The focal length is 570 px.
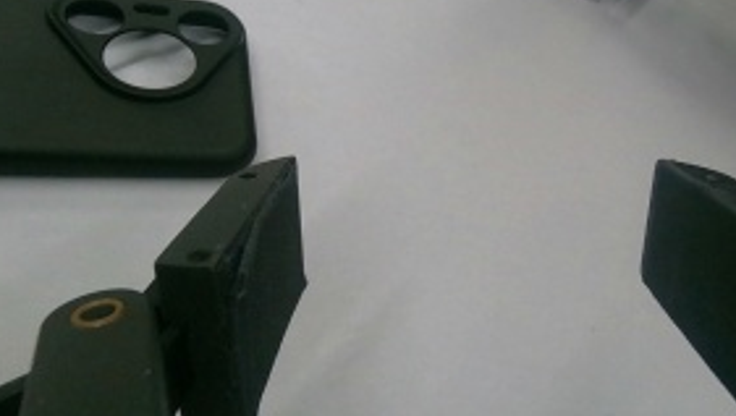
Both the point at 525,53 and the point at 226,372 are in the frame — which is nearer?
the point at 226,372

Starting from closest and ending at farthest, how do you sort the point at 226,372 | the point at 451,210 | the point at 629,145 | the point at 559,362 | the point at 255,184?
the point at 226,372, the point at 255,184, the point at 559,362, the point at 451,210, the point at 629,145

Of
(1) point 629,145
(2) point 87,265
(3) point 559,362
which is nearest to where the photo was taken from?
(2) point 87,265

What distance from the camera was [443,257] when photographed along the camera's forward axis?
199mm

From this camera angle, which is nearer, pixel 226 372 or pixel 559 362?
pixel 226 372

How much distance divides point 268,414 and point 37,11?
0.501 ft

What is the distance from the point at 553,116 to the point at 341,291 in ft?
0.47

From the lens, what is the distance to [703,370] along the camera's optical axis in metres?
0.20

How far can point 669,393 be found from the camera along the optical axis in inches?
7.61

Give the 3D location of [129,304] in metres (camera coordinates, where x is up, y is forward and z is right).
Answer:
(-0.012, 0.074, -0.030)

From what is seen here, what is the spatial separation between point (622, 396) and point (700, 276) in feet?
0.39

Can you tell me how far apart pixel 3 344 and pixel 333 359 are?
8.3 centimetres

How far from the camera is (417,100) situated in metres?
0.24

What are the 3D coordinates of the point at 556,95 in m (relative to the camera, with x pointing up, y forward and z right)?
(0.056, 0.273, 0.094)

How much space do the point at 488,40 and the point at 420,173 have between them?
0.10m

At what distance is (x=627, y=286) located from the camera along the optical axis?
216 mm

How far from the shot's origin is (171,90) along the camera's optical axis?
0.19m

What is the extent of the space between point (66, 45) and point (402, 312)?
139mm

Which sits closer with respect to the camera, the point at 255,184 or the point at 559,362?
the point at 255,184

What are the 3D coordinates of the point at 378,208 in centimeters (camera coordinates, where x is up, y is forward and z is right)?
(0.0, 20.4, 0.4)

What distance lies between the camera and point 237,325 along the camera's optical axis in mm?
75

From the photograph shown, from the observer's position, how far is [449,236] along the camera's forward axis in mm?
206

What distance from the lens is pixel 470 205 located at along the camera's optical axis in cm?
21.7
